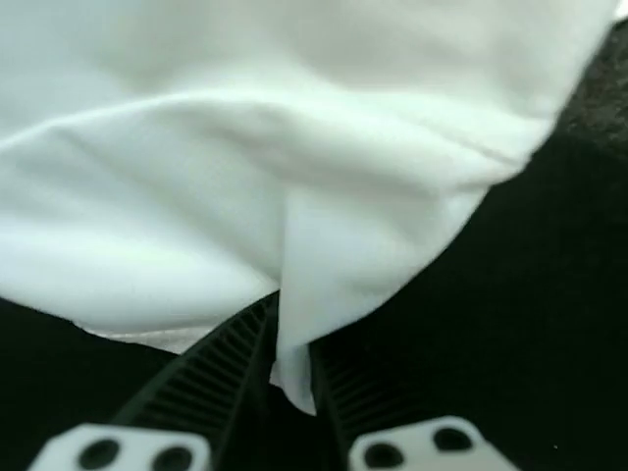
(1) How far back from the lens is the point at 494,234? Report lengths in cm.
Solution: Somewhere near 12.6 centimetres.
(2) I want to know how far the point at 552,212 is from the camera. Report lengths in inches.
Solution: Maybe 4.8 inches.
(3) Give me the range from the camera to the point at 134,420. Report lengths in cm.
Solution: Its depth is about 9.9 centimetres.
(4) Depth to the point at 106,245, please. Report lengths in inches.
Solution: I'd estimate 5.9 inches.
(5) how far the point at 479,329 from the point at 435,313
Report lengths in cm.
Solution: 1.5 centimetres or so.
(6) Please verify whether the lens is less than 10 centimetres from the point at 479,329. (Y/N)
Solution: N
